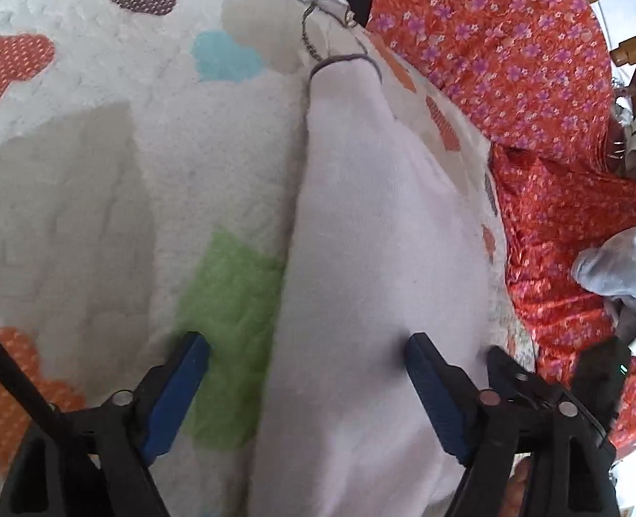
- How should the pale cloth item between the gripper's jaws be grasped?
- Gently, without snagging the fabric.
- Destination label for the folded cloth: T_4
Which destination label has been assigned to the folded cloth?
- The folded cloth has been assigned the destination label T_4.
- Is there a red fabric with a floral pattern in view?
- Yes, a red floral fabric is in view.
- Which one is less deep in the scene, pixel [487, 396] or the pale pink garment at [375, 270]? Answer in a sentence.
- Of pixel [487, 396] and the pale pink garment at [375, 270], the lower depth value goes to pixel [487, 396].
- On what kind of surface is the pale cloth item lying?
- It is lying on a light quilted cover with colourful printed shapes.
